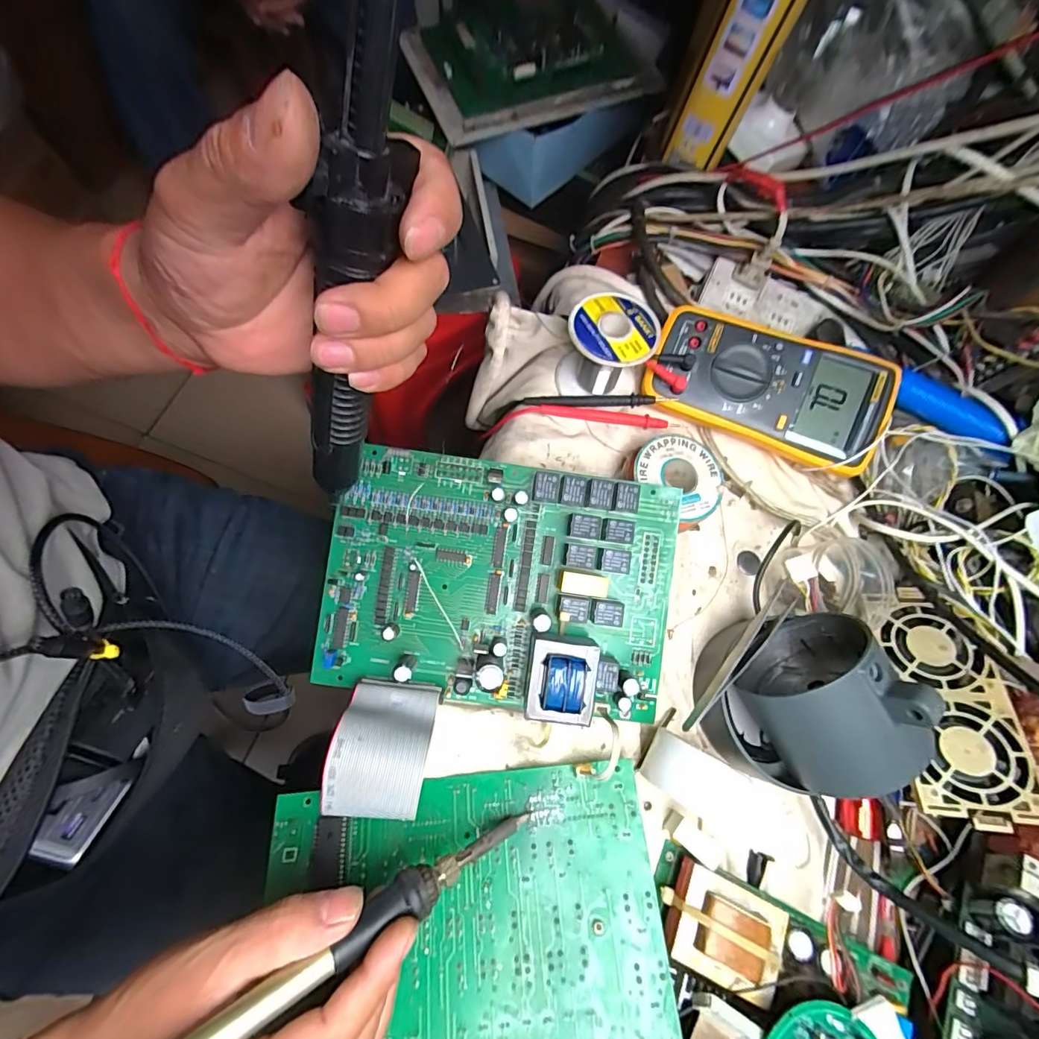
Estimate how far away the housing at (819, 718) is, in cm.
28.7
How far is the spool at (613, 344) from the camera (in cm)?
36.8
